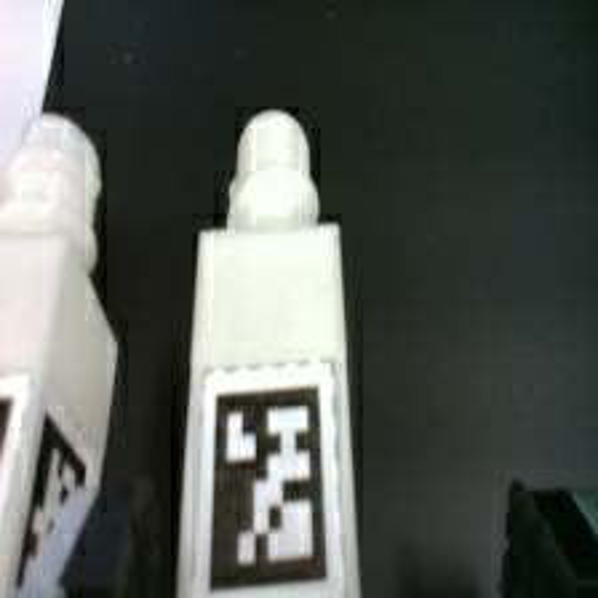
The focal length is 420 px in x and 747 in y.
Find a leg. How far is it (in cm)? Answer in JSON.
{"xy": [268, 375], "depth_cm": 7.9}
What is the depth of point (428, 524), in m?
0.10
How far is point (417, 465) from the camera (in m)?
0.11
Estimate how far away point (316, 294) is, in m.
0.09
